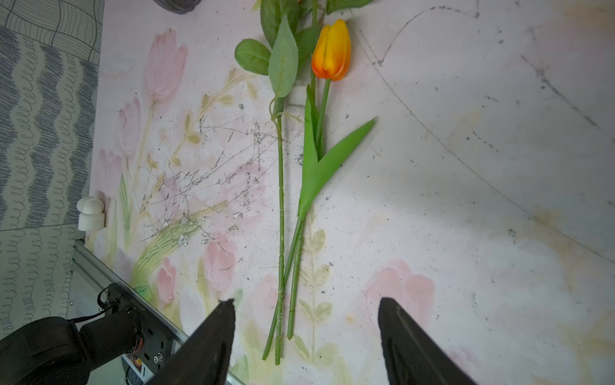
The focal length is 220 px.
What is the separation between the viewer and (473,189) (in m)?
0.164

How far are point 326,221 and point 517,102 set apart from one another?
0.560 feet

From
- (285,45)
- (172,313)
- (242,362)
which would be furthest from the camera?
(172,313)

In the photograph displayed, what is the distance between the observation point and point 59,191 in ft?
1.586

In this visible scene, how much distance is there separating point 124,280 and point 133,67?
0.373 metres

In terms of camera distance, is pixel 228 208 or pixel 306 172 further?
pixel 228 208

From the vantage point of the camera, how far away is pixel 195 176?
1.038 ft

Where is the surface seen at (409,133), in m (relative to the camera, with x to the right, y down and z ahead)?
(0.090, -0.044, 0.185)

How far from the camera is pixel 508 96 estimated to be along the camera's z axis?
155 mm

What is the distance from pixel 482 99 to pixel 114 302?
592 mm

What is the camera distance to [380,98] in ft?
0.644

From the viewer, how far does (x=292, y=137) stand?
0.241 meters

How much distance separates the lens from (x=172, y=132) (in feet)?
1.121

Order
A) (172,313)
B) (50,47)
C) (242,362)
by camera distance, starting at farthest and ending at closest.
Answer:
1. (50,47)
2. (172,313)
3. (242,362)

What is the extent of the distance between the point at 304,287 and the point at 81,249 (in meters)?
0.592

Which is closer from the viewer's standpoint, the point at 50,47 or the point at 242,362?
the point at 242,362

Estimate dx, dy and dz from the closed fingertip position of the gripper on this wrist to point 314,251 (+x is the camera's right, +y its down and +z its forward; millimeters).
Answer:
(10, 11, 131)

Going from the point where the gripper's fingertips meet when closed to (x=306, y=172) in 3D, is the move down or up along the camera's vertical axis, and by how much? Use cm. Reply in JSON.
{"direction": "up", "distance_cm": 6.5}

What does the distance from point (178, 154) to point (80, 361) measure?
290mm

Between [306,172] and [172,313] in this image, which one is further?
[172,313]

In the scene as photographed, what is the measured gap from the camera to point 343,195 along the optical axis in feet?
0.697

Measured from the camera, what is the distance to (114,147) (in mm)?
432

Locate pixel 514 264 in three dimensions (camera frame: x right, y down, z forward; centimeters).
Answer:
(15.0, 5.1, 15.3)

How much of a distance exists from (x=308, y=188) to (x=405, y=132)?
0.098 m

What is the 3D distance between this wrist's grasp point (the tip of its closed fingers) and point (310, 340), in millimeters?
165

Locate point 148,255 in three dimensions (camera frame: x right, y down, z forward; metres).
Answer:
(-0.271, 0.108, 0.373)

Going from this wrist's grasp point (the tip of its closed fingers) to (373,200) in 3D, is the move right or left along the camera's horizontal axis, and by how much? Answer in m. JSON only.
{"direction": "right", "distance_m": 0.063}
